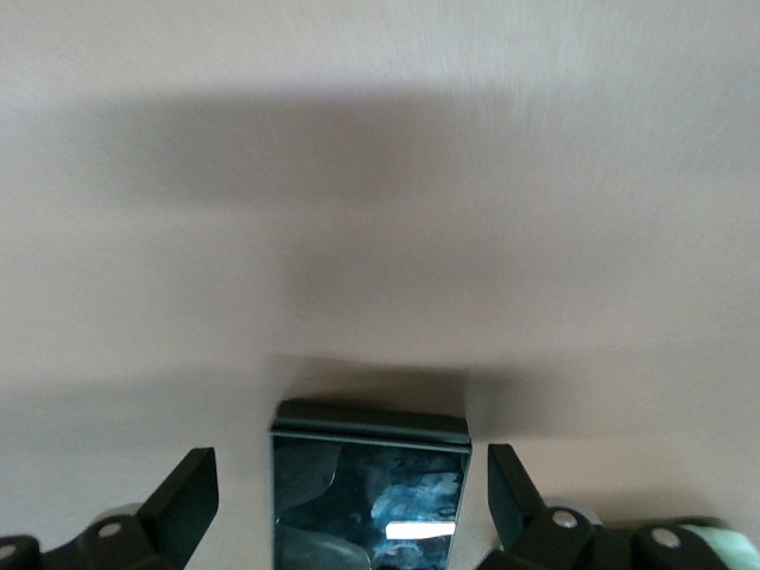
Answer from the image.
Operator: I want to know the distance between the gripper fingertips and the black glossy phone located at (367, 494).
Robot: 0.6 in.
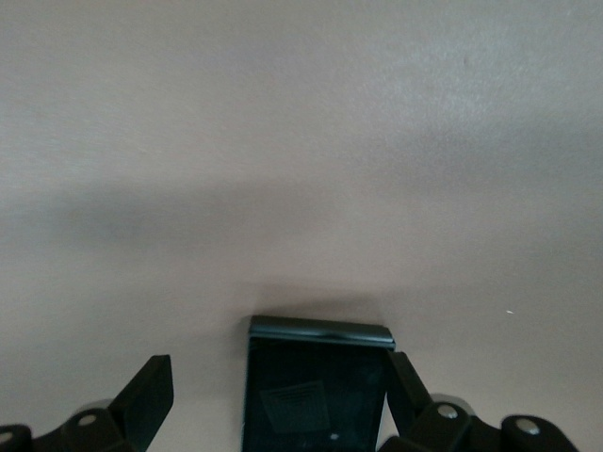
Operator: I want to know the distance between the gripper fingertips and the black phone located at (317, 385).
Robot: 0.8 in.
